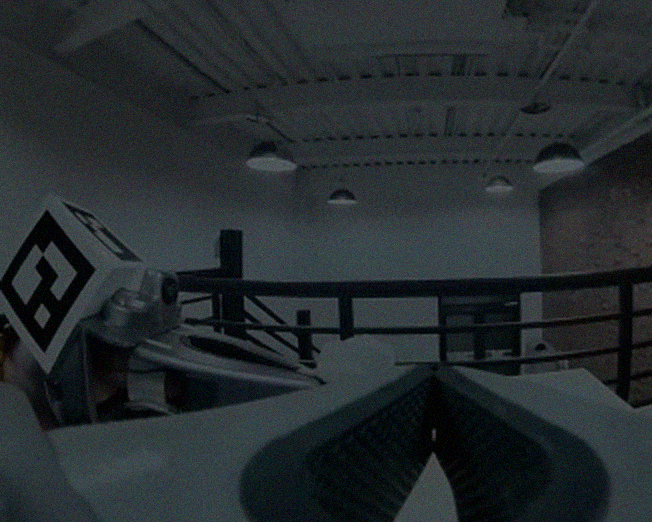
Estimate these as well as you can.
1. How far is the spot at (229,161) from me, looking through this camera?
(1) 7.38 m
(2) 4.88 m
2
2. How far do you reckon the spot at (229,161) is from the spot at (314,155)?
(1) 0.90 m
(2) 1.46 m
2
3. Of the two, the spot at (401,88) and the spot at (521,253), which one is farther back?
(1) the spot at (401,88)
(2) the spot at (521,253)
2
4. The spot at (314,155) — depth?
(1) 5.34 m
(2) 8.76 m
1
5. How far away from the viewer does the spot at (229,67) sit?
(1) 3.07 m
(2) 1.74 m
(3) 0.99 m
1
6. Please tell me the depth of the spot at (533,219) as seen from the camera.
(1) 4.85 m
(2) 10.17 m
1
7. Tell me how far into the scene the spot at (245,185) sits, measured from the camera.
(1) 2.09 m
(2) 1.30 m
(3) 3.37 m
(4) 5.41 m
4
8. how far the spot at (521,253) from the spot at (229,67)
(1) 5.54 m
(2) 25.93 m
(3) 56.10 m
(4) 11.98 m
1
